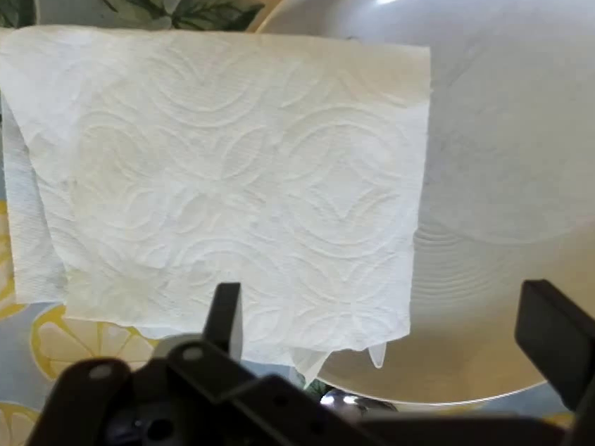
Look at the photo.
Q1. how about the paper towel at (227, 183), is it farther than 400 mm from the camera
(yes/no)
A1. No.

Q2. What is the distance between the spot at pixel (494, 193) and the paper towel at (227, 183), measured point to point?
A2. About 125 mm.

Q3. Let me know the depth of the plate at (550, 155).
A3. About 234 mm.

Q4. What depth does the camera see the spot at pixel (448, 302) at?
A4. About 267 mm.

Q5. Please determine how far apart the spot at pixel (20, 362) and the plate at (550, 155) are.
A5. About 297 mm.

